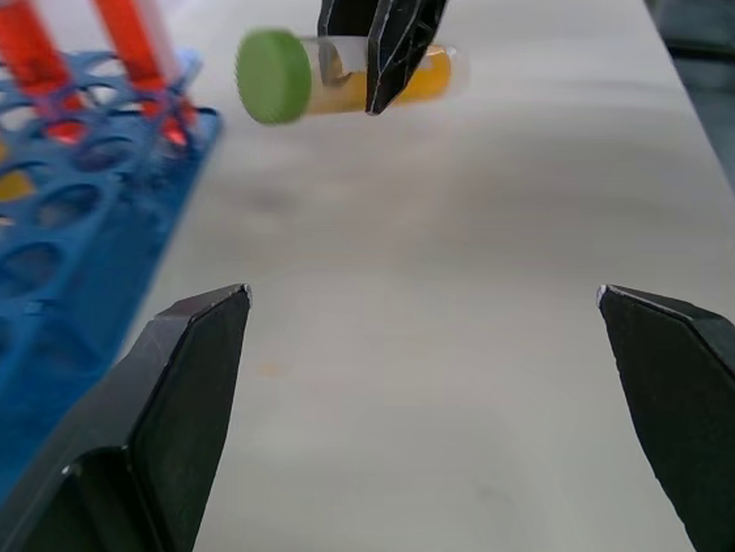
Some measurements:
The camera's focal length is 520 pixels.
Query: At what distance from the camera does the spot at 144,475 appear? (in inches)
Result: 2.4
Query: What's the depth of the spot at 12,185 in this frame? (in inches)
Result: 9.4
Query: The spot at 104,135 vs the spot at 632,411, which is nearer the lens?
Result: spot at 632,411
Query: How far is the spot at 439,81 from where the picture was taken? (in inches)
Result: 10.4
